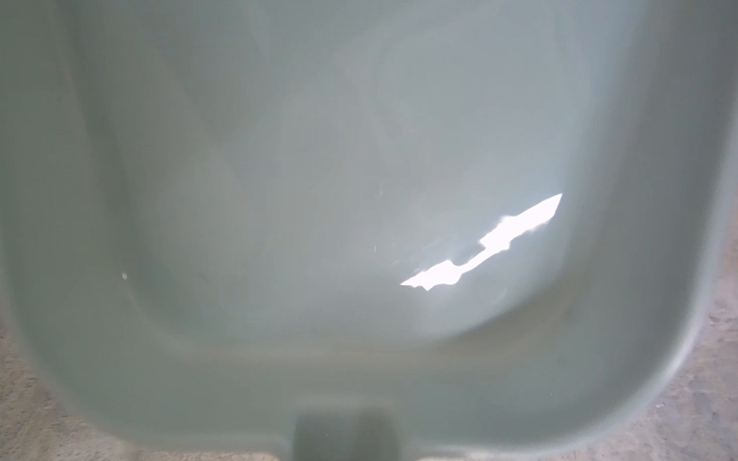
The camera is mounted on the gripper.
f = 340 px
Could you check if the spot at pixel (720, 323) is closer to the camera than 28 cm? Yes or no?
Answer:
Yes.
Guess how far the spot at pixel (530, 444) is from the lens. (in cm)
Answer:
13.1 cm.
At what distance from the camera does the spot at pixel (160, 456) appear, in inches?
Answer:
5.0 in.
